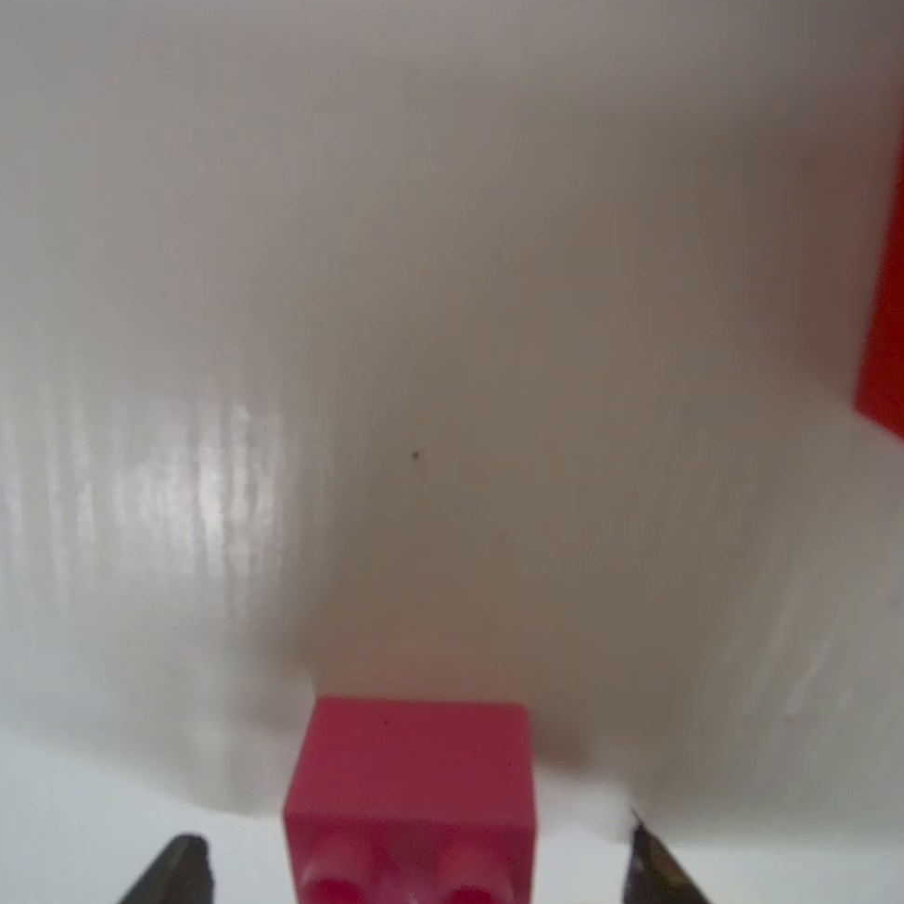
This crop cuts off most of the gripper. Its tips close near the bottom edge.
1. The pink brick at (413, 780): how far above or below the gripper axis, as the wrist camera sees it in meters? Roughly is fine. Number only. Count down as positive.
-0.02
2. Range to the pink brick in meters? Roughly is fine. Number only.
0.08
